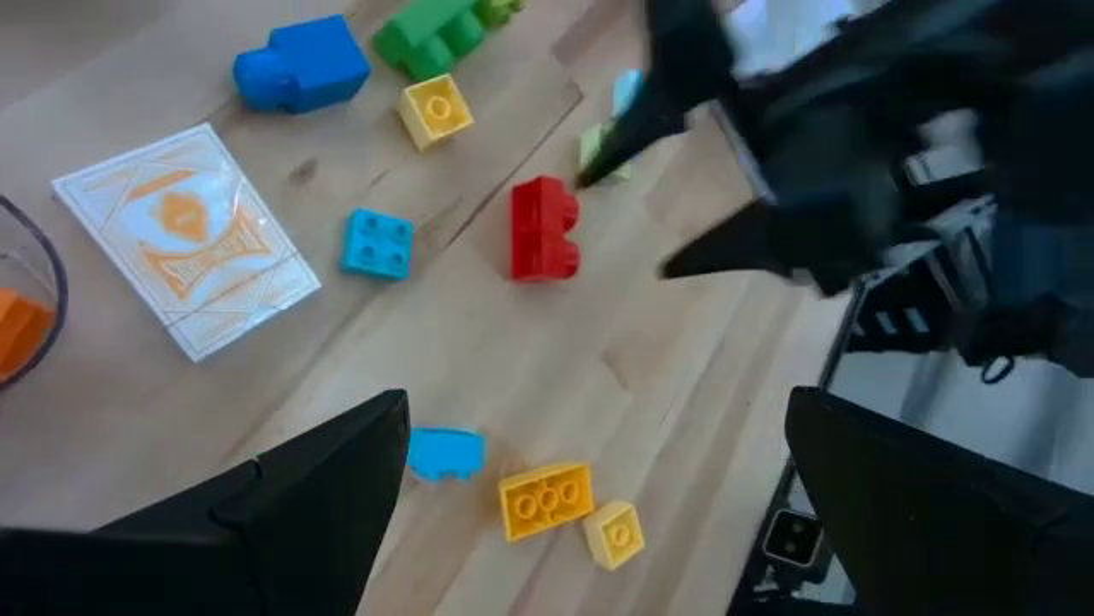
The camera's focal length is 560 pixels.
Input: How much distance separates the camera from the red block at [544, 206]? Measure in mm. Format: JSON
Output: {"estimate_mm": 343}
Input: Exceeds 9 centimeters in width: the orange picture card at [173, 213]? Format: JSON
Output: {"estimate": false}
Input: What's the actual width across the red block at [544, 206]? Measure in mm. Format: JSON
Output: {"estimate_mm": 37}
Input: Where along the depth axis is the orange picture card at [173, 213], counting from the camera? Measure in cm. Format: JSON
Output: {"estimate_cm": 24.4}
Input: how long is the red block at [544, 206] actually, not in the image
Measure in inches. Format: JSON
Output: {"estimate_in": 2.6}
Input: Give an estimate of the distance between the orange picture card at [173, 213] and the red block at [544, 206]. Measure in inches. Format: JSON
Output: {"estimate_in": 7.6}
